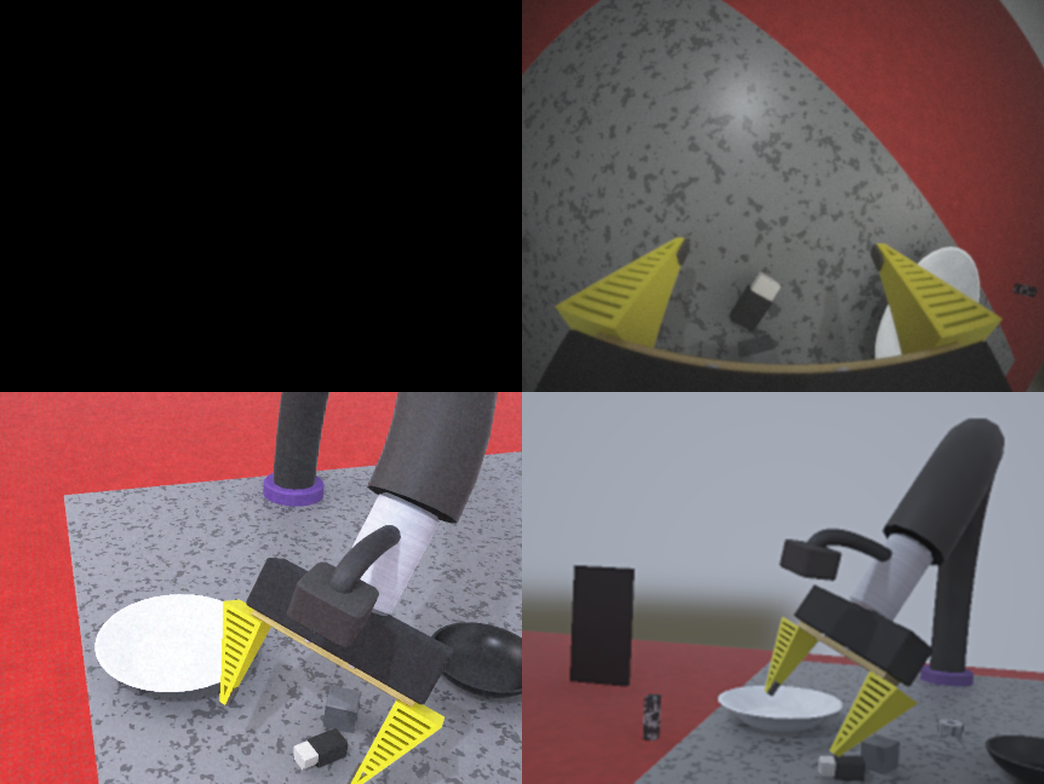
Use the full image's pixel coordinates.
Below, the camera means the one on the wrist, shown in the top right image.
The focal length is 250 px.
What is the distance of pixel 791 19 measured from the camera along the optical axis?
0.895 metres

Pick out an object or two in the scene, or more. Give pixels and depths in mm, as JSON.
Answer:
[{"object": "block", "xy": [758, 350], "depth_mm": 148}, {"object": "plug", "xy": [755, 302], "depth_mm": 155}]

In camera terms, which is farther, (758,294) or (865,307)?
(865,307)

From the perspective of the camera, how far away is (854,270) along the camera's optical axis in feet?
0.625

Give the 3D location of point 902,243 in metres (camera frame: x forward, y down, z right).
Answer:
(0.203, 0.043, 0.108)

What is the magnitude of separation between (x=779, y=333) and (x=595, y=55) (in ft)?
0.951

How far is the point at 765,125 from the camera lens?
18.2 centimetres

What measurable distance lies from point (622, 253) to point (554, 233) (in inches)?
2.78

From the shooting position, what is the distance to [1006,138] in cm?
121.1

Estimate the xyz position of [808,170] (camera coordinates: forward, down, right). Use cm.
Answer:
(18.7, -2.0, 2.0)

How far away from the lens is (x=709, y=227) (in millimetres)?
169

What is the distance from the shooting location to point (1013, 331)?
3.883 ft

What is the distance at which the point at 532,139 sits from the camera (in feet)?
0.444

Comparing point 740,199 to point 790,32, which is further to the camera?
point 790,32

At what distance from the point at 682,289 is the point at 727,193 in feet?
0.258

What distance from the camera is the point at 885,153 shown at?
8.04 inches

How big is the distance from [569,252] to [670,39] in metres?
0.196
